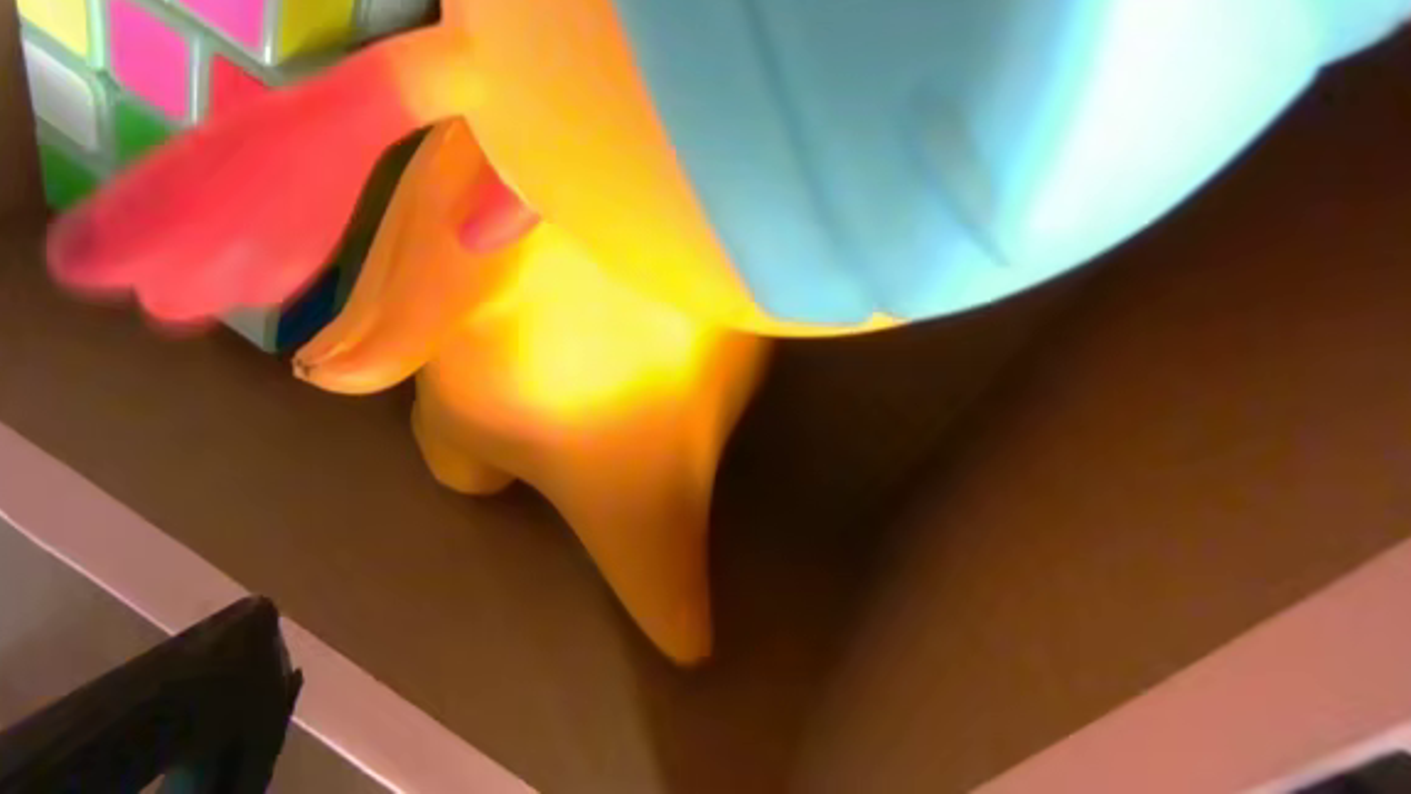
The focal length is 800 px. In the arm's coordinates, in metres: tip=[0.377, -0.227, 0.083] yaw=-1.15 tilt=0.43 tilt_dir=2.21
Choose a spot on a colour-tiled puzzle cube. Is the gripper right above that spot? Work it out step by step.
Colour-tiled puzzle cube: pixel (138, 60)
Where the gripper would land: (749, 494)
Offset right in the image ≈ -0.105 m
Offset up in the image ≈ 0.052 m
Image right, in the arm's axes = (cos(yaw), sin(yaw)) = (cos(-1.15), sin(-1.15)) = (0.408, -0.913)
Image up, in the arm's axes = (-sin(yaw), cos(yaw)) = (0.913, 0.408)
Move = offset right × image right + offset up × image up = -0.105 × (0.408, -0.913) + 0.052 × (0.913, 0.408) = (0.005, 0.117) m
Target = tip + move = (0.377, -0.227) + (0.005, 0.117) = (0.382, -0.110) m
Distance to move = √(0.005² + 0.117²) = 0.117 m
Lined up (within 0.02 m)? 0.117 ≥ 0.02, so no
